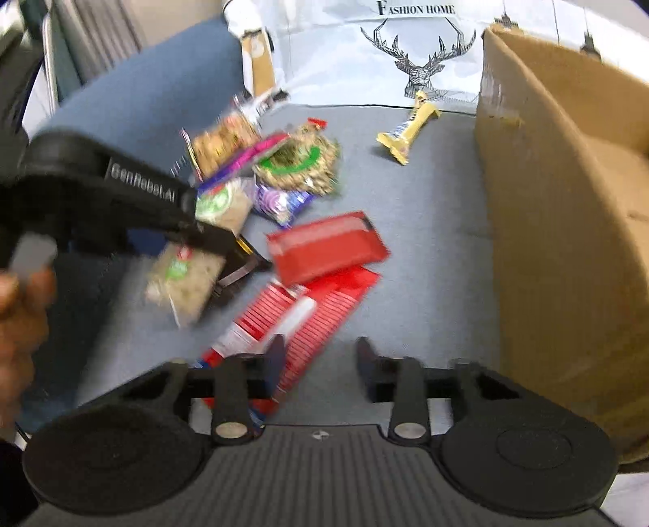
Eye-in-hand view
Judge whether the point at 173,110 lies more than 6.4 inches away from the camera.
Yes.
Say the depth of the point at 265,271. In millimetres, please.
Estimated at 235 millimetres.
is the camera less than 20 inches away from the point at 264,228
Yes.
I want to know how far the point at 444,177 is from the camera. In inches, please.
Looks like 10 inches.
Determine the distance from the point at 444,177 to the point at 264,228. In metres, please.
I get 0.18 metres.
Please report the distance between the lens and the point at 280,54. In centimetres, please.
The point at 280,54 sits about 44 centimetres away.
